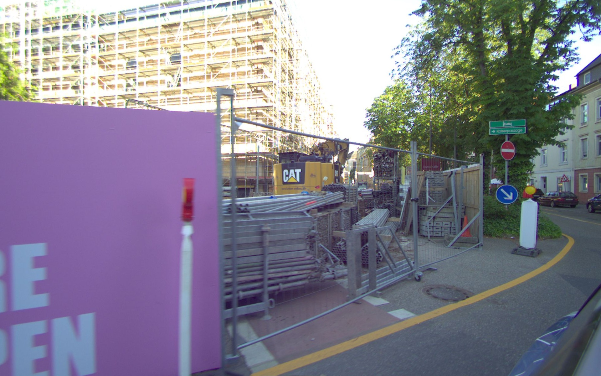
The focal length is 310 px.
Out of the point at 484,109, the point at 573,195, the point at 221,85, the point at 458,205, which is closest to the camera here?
the point at 221,85

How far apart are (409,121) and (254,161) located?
16.7 meters

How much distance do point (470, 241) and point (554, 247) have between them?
7.04ft

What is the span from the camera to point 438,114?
96.7 feet

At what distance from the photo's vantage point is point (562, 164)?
35222 millimetres

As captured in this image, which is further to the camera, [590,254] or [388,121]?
[388,121]

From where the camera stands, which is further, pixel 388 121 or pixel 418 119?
pixel 388 121

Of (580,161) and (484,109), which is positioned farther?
(580,161)

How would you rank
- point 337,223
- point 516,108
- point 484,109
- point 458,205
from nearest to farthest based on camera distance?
1. point 337,223
2. point 458,205
3. point 516,108
4. point 484,109

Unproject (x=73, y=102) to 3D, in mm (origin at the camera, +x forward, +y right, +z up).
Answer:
(2147, -1539, 540)

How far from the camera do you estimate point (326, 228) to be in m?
6.29

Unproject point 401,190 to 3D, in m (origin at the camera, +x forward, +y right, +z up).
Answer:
(11.97, 4.04, -0.25)

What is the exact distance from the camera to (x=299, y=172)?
515 inches

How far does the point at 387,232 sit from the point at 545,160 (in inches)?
1700

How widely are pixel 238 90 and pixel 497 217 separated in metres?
10.3

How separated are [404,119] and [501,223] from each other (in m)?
26.2

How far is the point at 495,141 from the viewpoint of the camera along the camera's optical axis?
38.9ft

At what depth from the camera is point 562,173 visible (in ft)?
116

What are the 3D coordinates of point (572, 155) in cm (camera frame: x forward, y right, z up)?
(3361, 2988, 304)

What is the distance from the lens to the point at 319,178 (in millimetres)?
13038

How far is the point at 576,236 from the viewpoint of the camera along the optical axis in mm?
9439

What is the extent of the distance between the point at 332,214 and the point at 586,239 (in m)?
7.90

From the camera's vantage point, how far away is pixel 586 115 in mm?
31591
